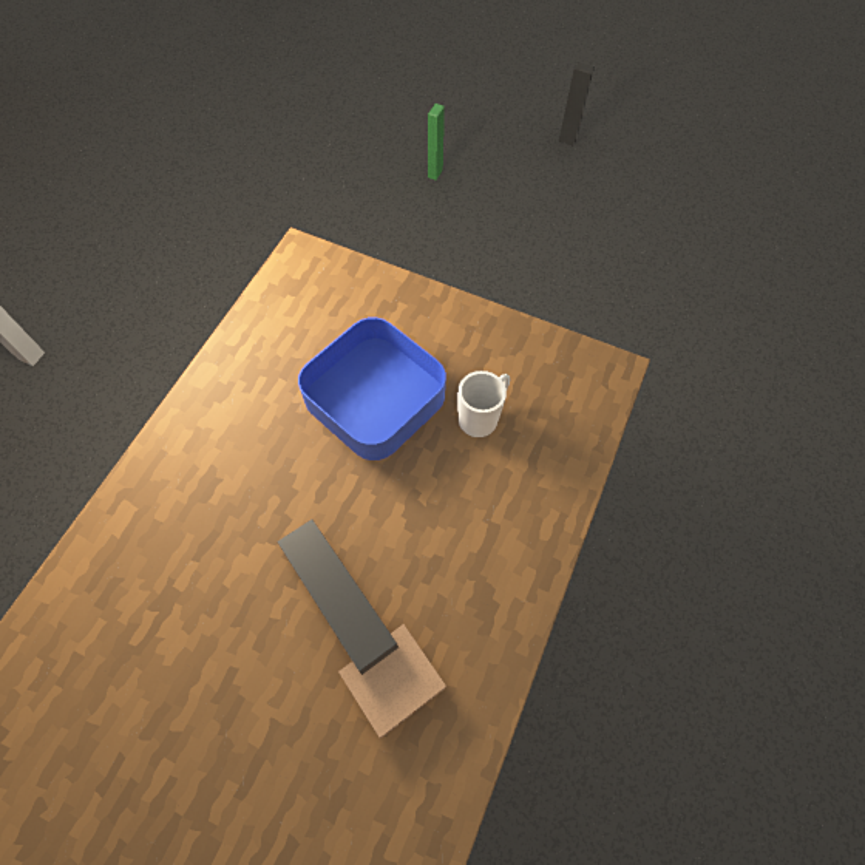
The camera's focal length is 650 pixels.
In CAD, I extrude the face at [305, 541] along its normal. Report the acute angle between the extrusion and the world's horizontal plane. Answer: approx. 81°
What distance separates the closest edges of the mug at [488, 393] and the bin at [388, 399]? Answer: approx. 3.1 cm
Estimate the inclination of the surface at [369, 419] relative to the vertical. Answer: approx. 90°
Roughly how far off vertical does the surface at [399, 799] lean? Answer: approx. 90°
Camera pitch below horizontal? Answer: approx. 64°
